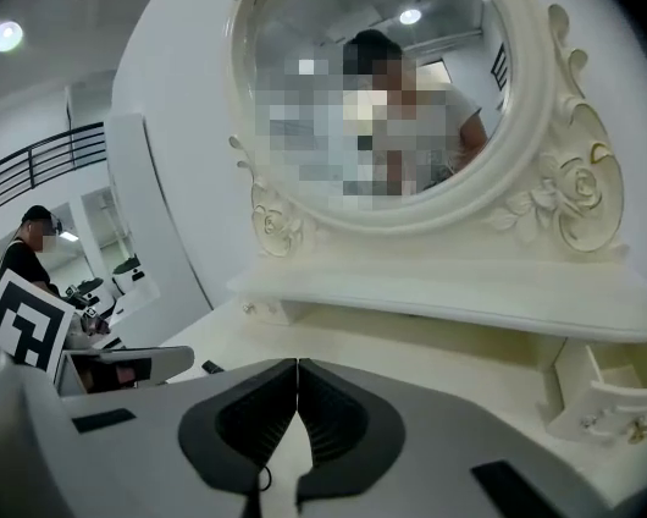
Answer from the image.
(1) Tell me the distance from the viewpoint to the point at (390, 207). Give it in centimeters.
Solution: 25.2
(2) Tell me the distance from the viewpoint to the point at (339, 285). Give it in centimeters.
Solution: 26.2
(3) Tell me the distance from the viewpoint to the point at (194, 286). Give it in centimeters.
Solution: 96.5
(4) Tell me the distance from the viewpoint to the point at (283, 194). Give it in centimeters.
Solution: 33.8
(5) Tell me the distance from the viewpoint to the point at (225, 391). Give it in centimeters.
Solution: 5.3
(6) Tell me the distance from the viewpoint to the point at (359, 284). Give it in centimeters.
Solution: 25.3
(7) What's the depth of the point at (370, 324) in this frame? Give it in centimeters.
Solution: 29.4
